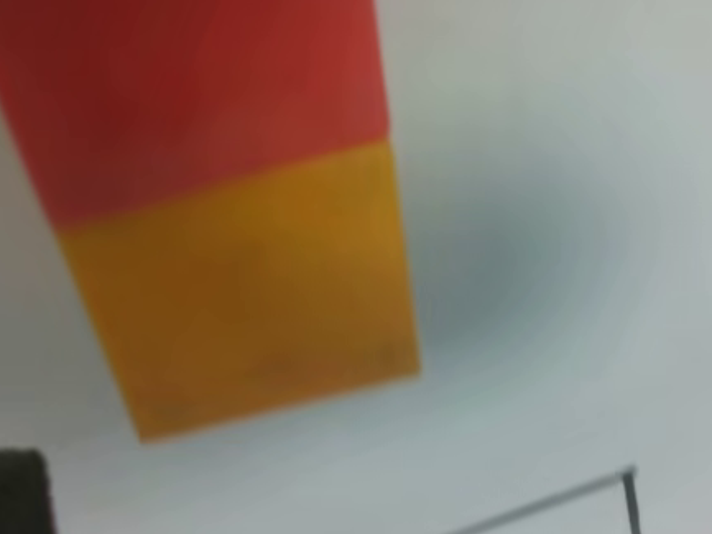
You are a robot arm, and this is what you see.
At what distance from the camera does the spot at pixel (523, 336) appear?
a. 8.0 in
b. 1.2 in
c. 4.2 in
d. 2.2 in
a. 8.0 in

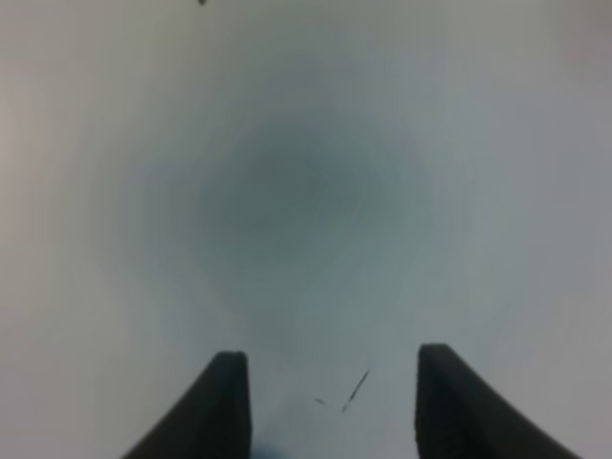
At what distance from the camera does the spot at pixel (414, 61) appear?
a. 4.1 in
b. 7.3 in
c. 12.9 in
c. 12.9 in

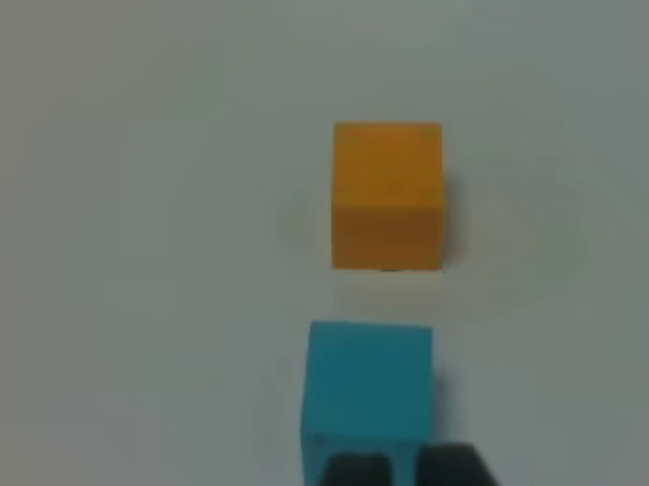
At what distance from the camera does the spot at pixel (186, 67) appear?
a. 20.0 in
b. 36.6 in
a. 20.0 in

